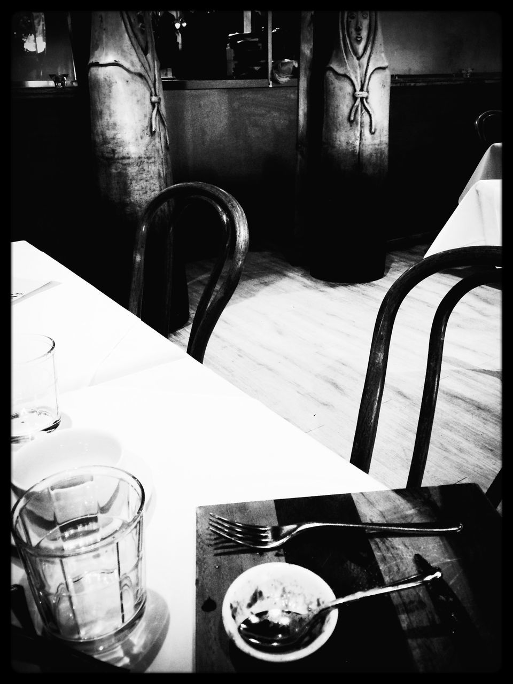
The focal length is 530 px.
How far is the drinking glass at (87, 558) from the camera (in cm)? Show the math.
Endpoints: (87, 468), (87, 651)
True size ≈ 15.3 cm
Size in pixels = 651 − 468 = 183 px
Depth = focal length × true size ÷ size in pixels = 530 × 15.3 ÷ 183 = 44.3 cm
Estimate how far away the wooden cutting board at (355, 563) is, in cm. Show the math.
Endpoints: (195, 578), (501, 578)
True size ≈ 27.9 cm
Size in pixels = 501 − 195 = 306 px
Depth = focal length × true size ÷ size in pixels = 530 × 27.9 ÷ 306 = 48.3 cm
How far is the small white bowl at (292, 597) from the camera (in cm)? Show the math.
Endpoints: (221, 612), (338, 612)
True size ≈ 9.9 cm
Size in pixels = 338 − 221 = 117 px
Depth = focal length × true size ÷ size in pixels = 530 × 9.9 ÷ 117 = 44.8 cm
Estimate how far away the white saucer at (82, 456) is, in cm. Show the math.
Endpoints: (12, 458), (153, 476)
True size ≈ 16.1 cm
Size in pixels = √((153 − 12)² + (476 − 458)²) = 142 px
Depth = focal length × true size ÷ size in pixels = 530 × 16.1 ÷ 142 = 60.1 cm
